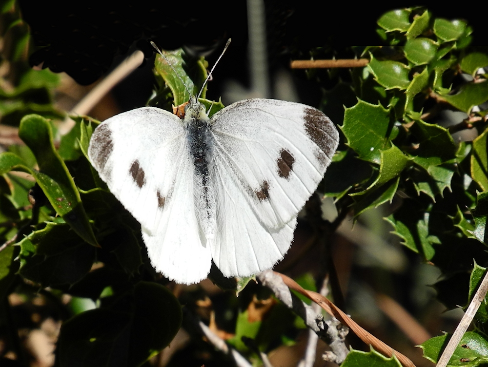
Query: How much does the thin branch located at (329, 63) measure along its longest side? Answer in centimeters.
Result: 1.6cm
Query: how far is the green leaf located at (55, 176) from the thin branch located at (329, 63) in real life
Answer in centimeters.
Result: 5.8cm
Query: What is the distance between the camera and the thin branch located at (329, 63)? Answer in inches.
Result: 6.1in
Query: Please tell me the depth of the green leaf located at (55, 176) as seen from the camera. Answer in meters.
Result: 0.135m
